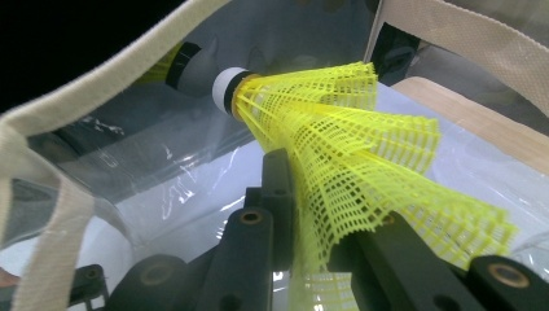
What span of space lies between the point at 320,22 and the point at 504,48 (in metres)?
0.111

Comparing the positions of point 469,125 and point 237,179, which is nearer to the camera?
point 237,179

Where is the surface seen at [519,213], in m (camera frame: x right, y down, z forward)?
(0.231, 0.055, 0.263)

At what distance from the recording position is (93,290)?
13.9 cm

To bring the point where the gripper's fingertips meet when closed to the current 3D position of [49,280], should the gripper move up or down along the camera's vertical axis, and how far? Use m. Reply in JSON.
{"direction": "down", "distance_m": 0.035}

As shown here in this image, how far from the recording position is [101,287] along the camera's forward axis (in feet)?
0.469

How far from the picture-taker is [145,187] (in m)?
0.302

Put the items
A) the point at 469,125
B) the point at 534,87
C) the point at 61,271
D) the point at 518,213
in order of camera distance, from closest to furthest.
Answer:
the point at 61,271, the point at 534,87, the point at 518,213, the point at 469,125

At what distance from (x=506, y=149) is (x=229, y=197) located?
1.109 feet

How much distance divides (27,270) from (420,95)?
0.476 meters

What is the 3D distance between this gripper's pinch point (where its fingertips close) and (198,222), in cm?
19.1

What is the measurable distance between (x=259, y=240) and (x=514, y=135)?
0.433 metres

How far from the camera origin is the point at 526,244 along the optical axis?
24.2cm

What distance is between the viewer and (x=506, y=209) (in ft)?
0.869

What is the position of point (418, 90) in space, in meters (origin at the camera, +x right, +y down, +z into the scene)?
(0.228, -0.103, 0.442)

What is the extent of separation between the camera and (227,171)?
317mm

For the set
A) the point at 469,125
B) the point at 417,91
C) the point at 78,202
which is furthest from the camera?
the point at 417,91

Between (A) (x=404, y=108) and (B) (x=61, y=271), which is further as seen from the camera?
(A) (x=404, y=108)

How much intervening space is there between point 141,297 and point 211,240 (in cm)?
21.7

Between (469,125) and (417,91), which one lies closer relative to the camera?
(469,125)

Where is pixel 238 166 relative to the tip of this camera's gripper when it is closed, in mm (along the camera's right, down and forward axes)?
(-49, 6, 209)

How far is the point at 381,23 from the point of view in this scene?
214 millimetres

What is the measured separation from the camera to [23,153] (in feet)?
0.270

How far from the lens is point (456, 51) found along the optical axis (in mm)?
177

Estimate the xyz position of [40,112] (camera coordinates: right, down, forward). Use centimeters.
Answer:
(-6.7, -1.2, 8.1)

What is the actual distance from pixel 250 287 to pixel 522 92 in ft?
0.599

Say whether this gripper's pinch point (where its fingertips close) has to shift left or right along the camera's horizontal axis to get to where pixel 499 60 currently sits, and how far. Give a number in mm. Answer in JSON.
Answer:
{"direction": "right", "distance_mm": 119}
